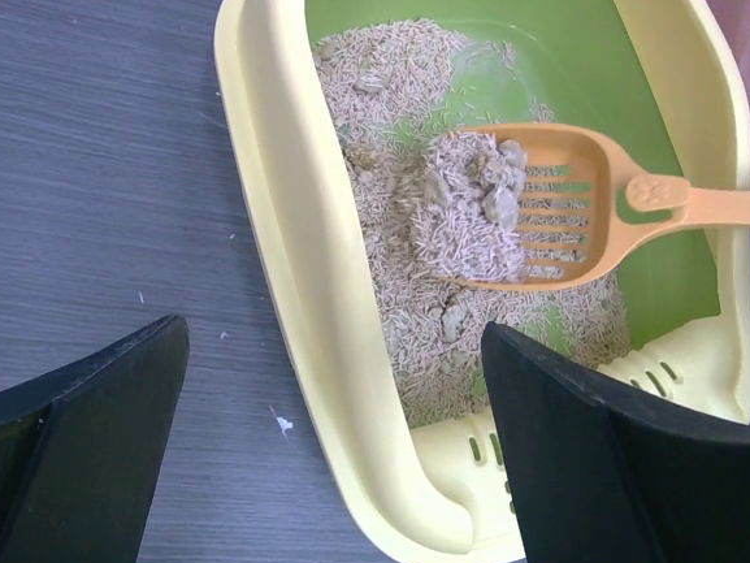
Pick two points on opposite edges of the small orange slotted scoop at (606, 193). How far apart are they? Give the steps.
Actual size: about 7.5 cm
Edges: (600, 276), (610, 140)
Size in pixels = sqrt((610 - 600)^2 + (276 - 140)^2) = 136 px
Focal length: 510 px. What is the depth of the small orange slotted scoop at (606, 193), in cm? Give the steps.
Depth = focal length * actual size / size in pixels = 510 * 7.5 / 136 = 28.1 cm
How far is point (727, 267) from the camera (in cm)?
28.7
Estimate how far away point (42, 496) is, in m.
0.076
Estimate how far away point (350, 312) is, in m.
0.219
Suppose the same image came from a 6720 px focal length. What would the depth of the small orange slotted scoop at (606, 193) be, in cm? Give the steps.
Depth = focal length * actual size / size in pixels = 6720 * 7.5 / 136 = 370.6 cm
